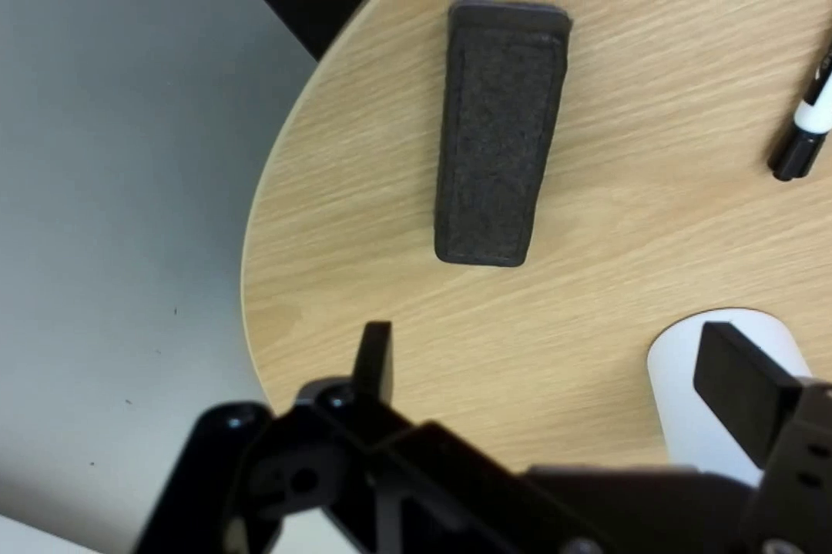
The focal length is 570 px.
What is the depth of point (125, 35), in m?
0.579
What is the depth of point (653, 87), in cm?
26.0
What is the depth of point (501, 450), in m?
0.481
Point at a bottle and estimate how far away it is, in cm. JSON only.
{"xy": [679, 392], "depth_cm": 35.4}
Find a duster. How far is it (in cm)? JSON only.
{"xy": [499, 147], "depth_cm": 26.1}
